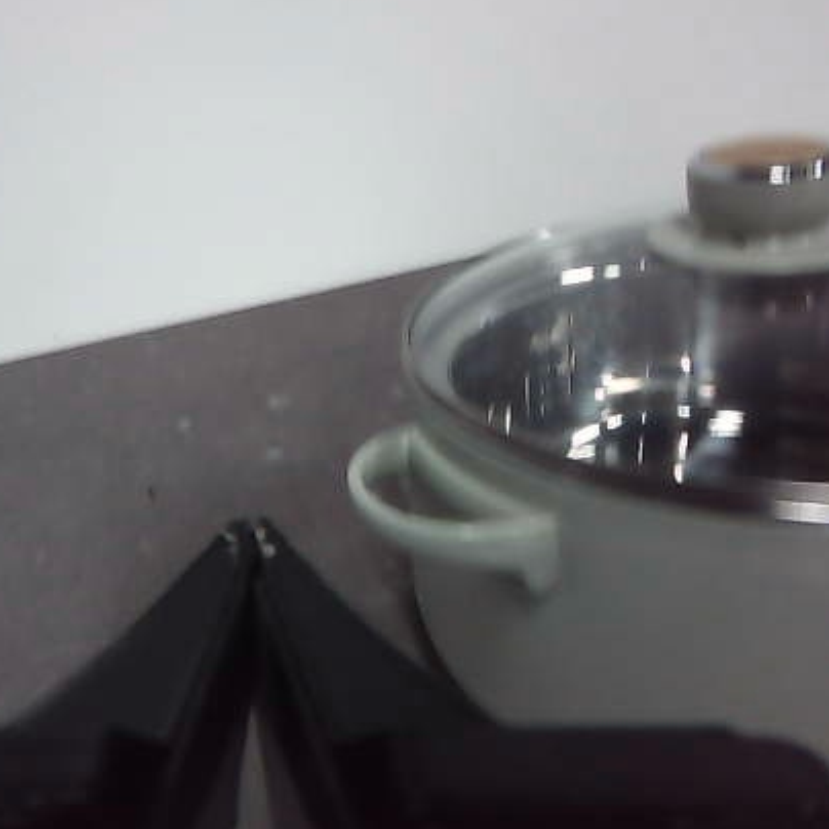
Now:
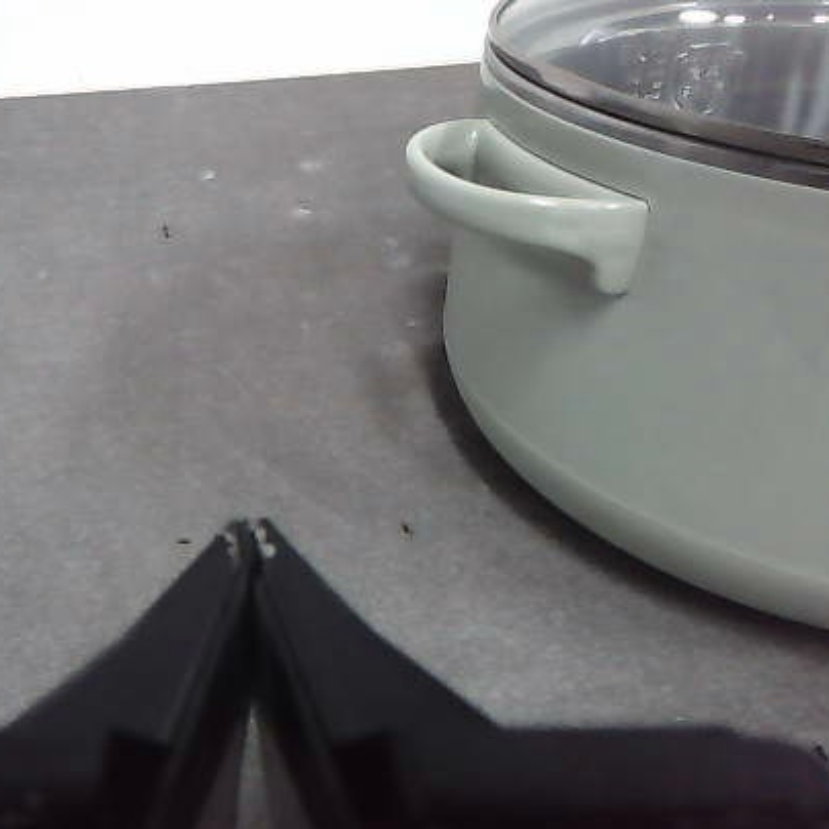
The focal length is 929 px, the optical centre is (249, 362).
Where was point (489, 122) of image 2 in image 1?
[416, 428]
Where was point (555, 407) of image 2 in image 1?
[520, 682]
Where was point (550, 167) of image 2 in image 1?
[470, 484]
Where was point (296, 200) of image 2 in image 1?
[268, 441]
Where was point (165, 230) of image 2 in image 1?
[150, 493]
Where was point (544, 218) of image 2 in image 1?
[470, 542]
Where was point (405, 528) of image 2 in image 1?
hidden
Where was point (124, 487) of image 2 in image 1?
hidden
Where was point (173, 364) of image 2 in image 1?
hidden
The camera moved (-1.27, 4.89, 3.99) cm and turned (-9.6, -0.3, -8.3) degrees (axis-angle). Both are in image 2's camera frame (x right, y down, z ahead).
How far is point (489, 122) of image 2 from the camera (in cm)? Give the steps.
Same point in image 1: (416, 428)
Lens distortion: small
With the camera's turn undone = (416, 428) rotated by (9.6, 0.3, 8.3) degrees = (421, 296)
Disparity in y = 296 - 122 = 174 px
Pixels from centre = 296 - 362 = -66 px
Depth = (focal length · move down - pixels from centre · move ahead) / disparity = (929 · 4.89 - (-66) · 3.99) / 174 = (4542.81 - (-263.34)) / 174 = 4806.15 / 174 = 27.6 cm
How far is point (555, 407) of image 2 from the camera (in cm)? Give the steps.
Same point in image 1: (520, 682)
Lens distortion: small
With the camera's turn undone = (520, 682) rotated by (9.6, 0.3, 8.3) degrees = (477, 551)
Disparity in y = 551 - 407 = 144 px
Pixels from centre = 551 - 362 = 189 px
Depth = (focal length · move down - pixels from centre · move ahead) / disparity = (929 · 4.89 - 189 · 3.99) / 144 = (4542.81 - 754.11) / 144 = 3788.7 / 144 = 26.3 cm
